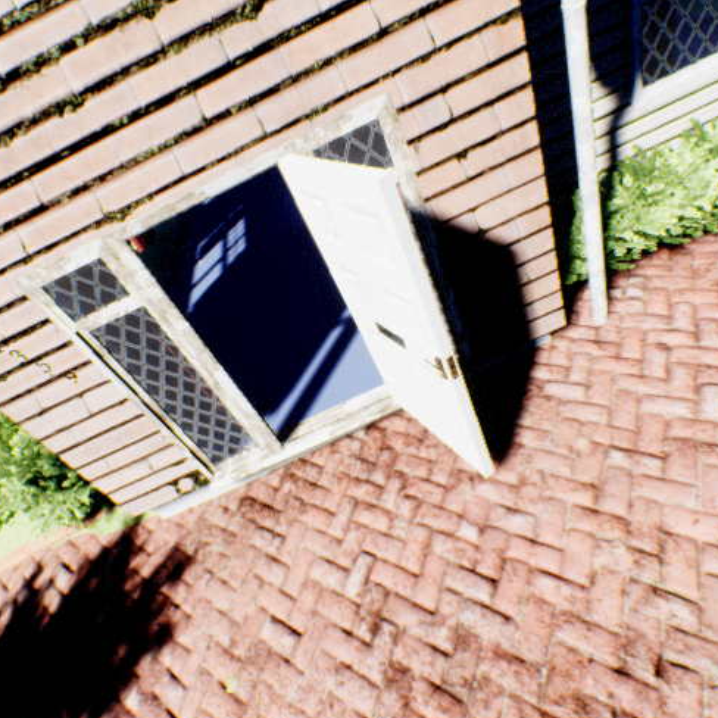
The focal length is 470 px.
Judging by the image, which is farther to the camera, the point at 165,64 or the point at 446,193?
the point at 446,193

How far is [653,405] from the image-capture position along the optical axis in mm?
3433

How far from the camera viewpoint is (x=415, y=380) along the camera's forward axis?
3.21 metres

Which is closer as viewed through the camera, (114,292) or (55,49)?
(55,49)

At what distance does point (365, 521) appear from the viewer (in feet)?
12.0

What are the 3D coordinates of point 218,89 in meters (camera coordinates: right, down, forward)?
(-0.76, -1.45, 2.43)

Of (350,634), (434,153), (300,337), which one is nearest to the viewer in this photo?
(434,153)

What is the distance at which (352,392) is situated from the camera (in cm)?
436

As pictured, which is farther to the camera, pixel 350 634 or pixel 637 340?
pixel 637 340

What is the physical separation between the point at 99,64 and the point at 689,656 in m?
4.15

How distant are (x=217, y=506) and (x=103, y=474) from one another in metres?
1.04

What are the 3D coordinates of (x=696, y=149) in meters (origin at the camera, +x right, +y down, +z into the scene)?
(2.85, -1.79, 4.07)

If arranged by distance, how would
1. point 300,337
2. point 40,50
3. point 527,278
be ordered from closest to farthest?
point 40,50, point 527,278, point 300,337

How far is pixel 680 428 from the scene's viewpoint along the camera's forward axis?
3249mm

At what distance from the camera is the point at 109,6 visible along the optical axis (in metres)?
2.13

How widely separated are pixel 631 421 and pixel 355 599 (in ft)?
7.47

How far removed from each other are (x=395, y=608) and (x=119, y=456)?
242 cm

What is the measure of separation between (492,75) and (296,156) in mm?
1238

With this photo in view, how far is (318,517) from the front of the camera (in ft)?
12.6

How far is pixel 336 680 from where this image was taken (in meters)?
2.98

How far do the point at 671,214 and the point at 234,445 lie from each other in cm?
431

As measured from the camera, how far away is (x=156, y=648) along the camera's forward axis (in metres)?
3.61

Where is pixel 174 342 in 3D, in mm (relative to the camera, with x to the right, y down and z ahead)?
(-1476, -140, 3666)
